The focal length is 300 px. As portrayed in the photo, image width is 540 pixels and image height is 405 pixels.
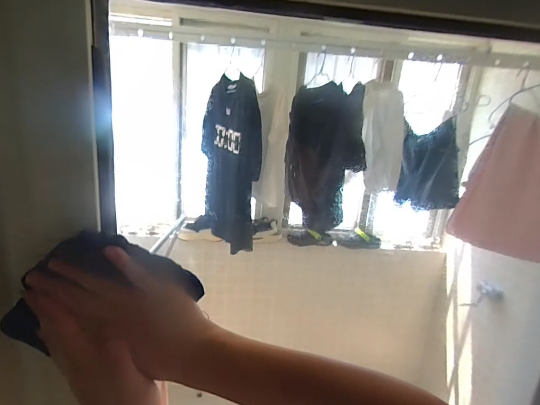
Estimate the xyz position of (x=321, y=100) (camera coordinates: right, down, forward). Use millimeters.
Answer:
(213, -421, 1255)

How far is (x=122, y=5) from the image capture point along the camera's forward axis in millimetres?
1395

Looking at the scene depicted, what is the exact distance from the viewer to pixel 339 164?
1290mm

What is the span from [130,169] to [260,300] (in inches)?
44.41

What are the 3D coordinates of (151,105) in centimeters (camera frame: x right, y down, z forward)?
(-64.0, -52.2, 164.0)

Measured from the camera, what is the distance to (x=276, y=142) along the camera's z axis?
1.193m

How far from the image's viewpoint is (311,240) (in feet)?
6.045

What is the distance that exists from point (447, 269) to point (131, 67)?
214.0 cm

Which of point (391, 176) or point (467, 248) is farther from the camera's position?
point (467, 248)

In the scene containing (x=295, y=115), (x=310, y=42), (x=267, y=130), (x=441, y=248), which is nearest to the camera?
(x=267, y=130)

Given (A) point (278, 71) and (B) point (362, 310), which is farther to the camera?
(B) point (362, 310)

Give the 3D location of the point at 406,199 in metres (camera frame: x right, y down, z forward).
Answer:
(0.672, -0.017, 1.497)

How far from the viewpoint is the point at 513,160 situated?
3.183 feet

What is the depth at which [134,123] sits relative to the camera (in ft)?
5.370

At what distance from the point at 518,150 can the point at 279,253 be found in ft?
4.226

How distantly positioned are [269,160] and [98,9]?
0.963 metres

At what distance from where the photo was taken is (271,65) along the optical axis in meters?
1.690

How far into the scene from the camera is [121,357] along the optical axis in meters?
0.287

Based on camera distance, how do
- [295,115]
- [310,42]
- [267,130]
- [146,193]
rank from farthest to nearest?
[146,193], [310,42], [295,115], [267,130]

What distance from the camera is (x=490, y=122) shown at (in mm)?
1521

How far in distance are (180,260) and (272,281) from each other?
1.948 ft

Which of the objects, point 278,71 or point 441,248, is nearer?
point 278,71

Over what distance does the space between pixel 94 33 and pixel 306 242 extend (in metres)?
1.681
